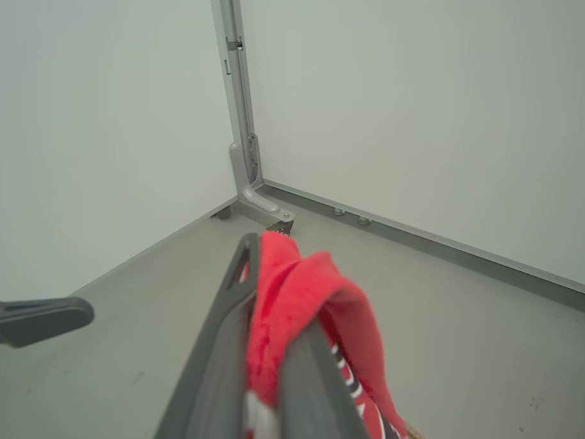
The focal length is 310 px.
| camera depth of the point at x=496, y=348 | 25.1 inches |
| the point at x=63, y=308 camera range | 4.4 inches |
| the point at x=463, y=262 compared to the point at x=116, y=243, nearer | The point at x=116, y=243 |
